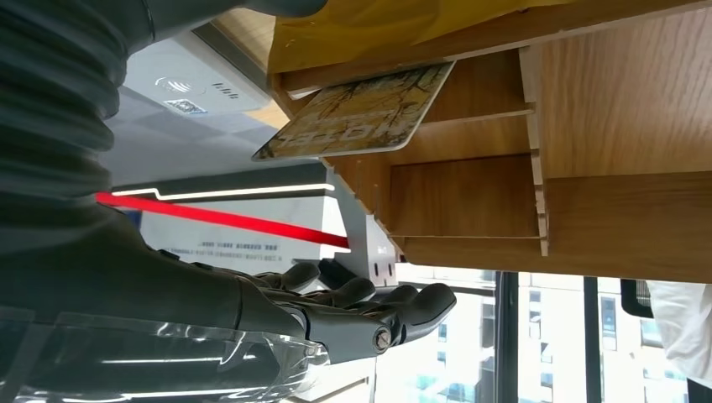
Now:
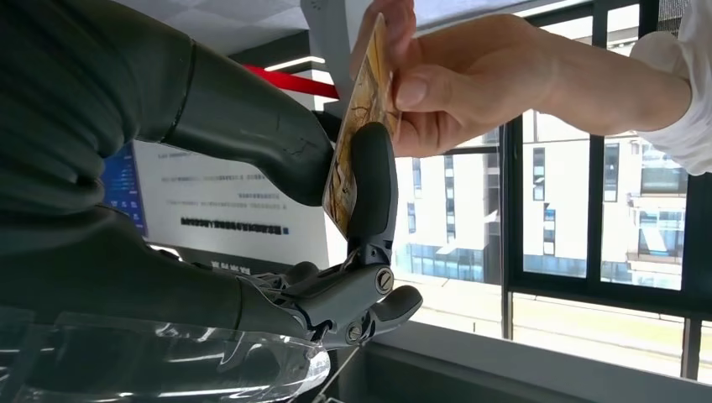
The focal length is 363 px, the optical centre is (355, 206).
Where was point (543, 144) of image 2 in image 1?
[539, 289]
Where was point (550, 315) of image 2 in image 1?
out of view
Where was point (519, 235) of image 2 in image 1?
[515, 375]
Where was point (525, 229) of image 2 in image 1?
[521, 369]
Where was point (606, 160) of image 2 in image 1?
[602, 308]
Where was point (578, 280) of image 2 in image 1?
out of view
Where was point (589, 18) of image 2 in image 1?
hidden
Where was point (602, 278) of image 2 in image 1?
out of view
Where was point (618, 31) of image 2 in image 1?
hidden
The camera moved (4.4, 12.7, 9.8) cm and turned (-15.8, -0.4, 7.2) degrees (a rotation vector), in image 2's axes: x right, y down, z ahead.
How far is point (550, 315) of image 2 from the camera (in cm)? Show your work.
Match in image 1: out of view, so can't triangulate
Estimated depth ~ 346.1 cm
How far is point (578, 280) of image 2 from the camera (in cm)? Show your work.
Match in image 1: out of view, so can't triangulate
Estimated depth ~ 321.6 cm
